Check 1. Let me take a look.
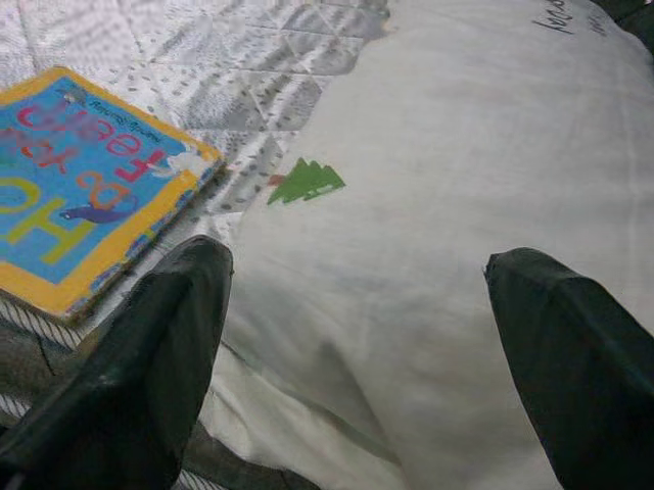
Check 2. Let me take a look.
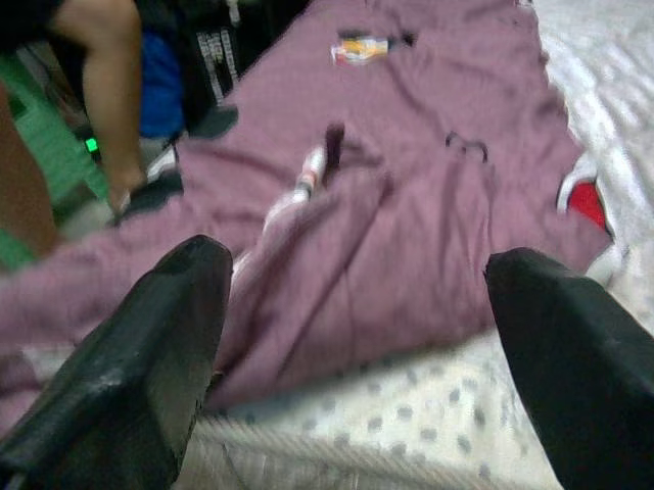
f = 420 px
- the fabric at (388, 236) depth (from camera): 23 cm
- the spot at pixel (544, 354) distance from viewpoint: 8 cm
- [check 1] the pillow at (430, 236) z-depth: 20 cm
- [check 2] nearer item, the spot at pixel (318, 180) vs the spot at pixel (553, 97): The spot at pixel (318, 180)
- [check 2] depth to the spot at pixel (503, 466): 20 cm
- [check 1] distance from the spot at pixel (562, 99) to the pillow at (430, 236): 14 cm
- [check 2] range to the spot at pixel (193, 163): 39 cm
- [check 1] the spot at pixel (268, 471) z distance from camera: 25 cm
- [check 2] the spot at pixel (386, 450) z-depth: 20 cm
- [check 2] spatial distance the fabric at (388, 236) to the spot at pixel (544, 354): 16 cm
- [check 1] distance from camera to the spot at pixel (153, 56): 45 cm
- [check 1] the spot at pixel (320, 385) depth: 21 cm
